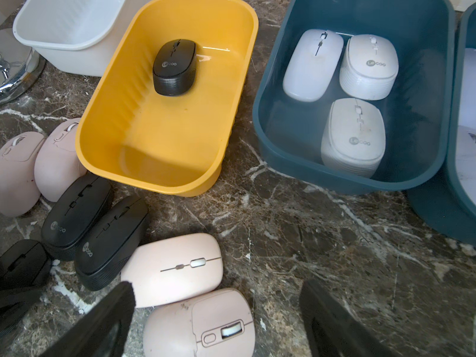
Prompt: Looking from the gripper camera, is the black mouse at pixel (175, 61) or the yellow box at pixel (151, 140) the one farther from the fingertips?
A: the yellow box
B: the black mouse
Response: B

Prompt: Which direction on screen, down or up, brings the yellow box at pixel (151, 140) to the white mouse at pixel (314, 61)?
A: down
B: up
Response: B

Prompt: Would a leftward move of the gripper carry it away from the white mouse at pixel (314, 61)?
A: Yes
B: No
Response: A

